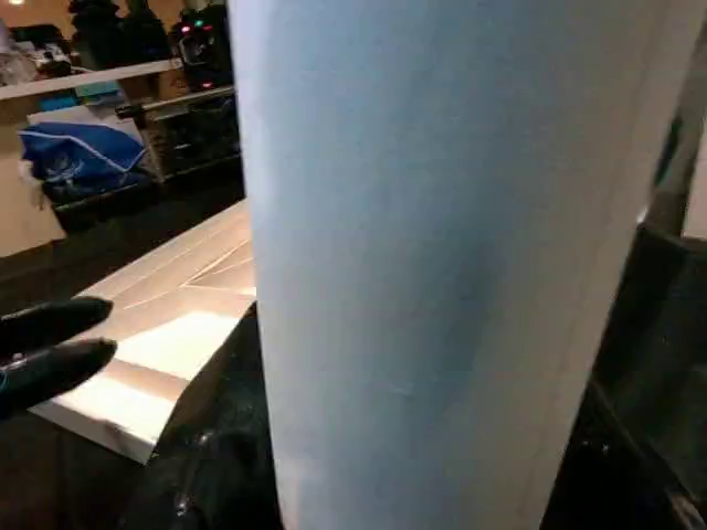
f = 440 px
- Give me the depth of the point at (255, 104). In inches, please. Use a full sentence.
- The point at (255, 104) is at a depth of 2.0 inches.
- Depth estimate for the leg near (441, 276), please. In inches, please. Use a full sentence.
- In this image, the depth of the leg near (441, 276) is roughly 1.9 inches.
- camera to the point at (639, 422) distance pls
In inches, please. Use a full sentence.
- The image puts the point at (639, 422) at a depth of 10.6 inches.
